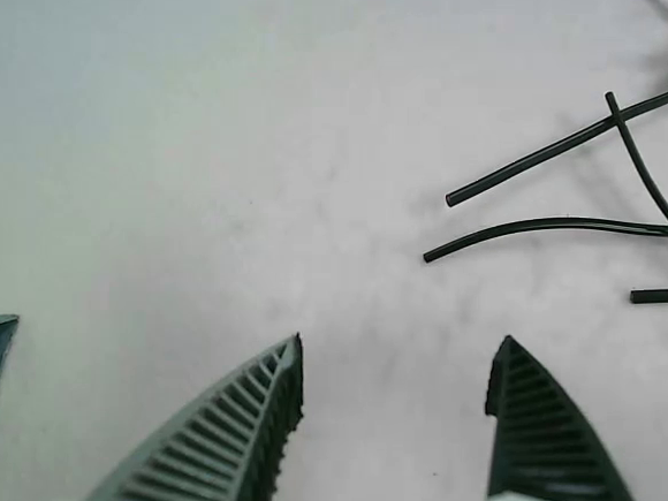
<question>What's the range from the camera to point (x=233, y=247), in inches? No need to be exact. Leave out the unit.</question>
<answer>8</answer>
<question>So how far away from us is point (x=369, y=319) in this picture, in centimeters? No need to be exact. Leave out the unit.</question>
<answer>19</answer>
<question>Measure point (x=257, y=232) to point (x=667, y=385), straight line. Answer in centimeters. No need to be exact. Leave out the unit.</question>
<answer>16</answer>
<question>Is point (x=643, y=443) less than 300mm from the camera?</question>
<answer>yes</answer>
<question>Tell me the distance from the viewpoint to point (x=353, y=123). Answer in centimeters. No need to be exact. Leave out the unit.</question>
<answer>23</answer>
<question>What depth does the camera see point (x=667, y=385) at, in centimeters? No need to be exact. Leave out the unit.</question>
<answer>18</answer>
